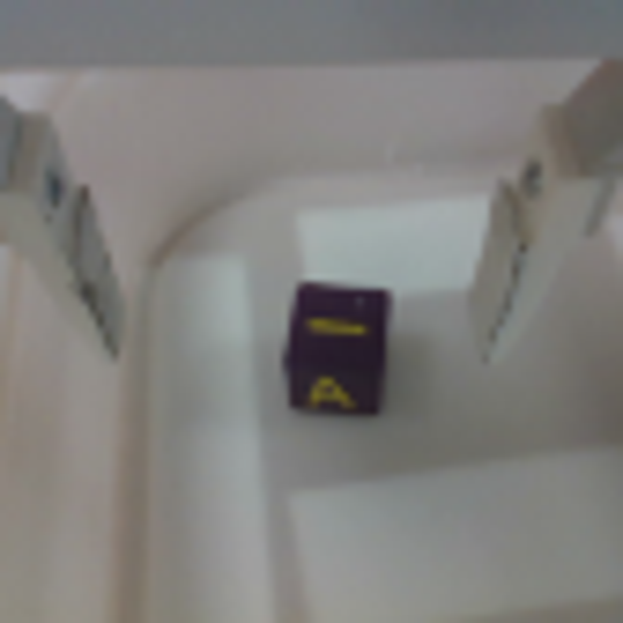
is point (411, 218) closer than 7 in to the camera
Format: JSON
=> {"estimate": false}
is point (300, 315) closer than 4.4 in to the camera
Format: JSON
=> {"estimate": false}
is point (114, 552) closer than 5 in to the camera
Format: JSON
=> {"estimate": false}
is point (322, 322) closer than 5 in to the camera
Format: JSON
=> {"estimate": false}
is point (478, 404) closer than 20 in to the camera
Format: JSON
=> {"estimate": true}
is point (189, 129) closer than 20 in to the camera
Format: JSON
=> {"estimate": true}
